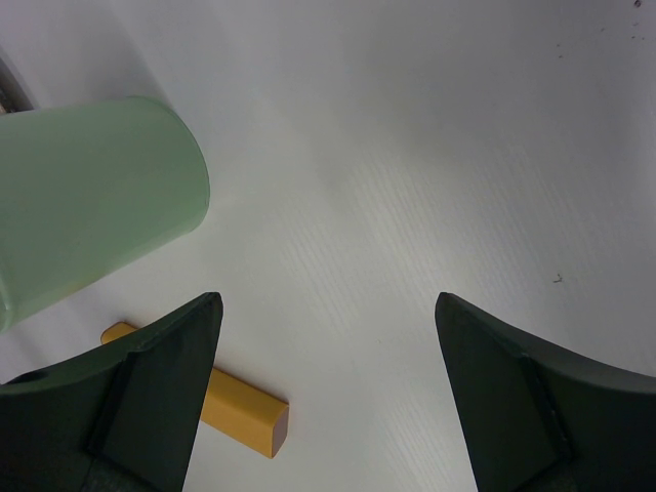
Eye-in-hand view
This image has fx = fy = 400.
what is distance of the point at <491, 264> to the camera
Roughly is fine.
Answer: 22 cm
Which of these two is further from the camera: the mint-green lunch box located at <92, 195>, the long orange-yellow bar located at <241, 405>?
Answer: The long orange-yellow bar
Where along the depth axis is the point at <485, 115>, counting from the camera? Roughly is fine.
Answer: 19 cm
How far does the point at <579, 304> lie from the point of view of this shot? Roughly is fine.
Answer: 20 cm
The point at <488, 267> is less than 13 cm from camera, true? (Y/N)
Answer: N
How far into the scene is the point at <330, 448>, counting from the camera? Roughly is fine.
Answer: 35 cm
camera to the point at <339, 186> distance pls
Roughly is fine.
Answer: 24 cm
